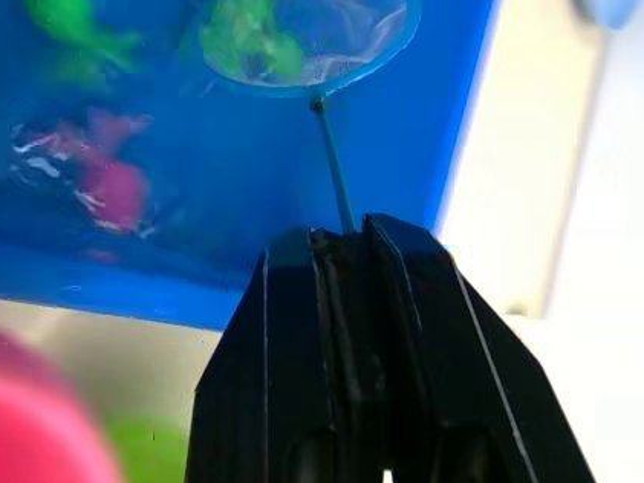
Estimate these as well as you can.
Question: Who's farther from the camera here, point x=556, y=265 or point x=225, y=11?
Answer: Point x=556, y=265.

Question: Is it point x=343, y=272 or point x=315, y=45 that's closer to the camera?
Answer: Point x=343, y=272.

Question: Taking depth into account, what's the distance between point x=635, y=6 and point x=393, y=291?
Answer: 0.653 m.

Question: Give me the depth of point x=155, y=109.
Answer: 0.190 m.

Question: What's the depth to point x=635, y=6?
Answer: 0.595 m.

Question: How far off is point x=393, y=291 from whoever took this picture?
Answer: 0.071 m.

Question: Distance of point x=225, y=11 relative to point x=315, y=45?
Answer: 0.033 m.

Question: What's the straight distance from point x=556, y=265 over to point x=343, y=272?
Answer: 0.576 m.

